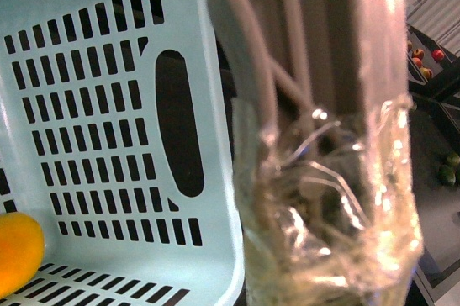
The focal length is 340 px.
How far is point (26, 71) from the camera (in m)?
0.272
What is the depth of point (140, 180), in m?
0.271
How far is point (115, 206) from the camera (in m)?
0.284
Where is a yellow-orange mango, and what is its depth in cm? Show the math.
Location: (14, 250)
Edge pixels: (19, 212), (19, 289)
Apparent size = 289 - 212 = 77 px
Physical size ~ 6.3 cm
Depth = focal length * physical size / apparent size = 340 * 6.3 / 77 = 27.8 cm
